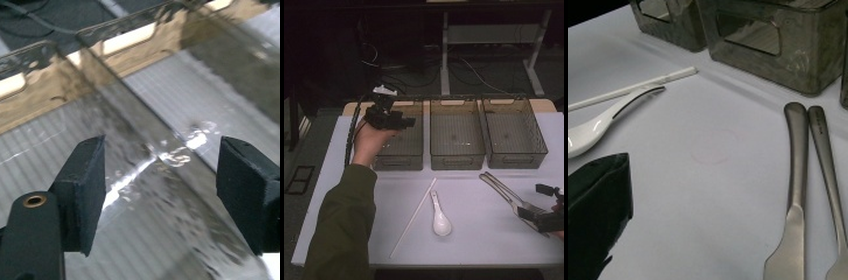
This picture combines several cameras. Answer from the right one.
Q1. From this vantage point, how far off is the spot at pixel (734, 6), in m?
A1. Roughly 0.250 metres.

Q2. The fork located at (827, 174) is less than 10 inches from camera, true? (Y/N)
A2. Y.

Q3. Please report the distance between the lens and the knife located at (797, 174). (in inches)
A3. Roughly 7.2 inches.

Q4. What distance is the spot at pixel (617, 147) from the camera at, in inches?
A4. Roughly 10.1 inches.

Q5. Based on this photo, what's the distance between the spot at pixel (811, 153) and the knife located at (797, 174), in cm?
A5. Roughly 2.5 centimetres.

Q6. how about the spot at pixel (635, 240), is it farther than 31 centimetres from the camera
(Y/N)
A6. N.

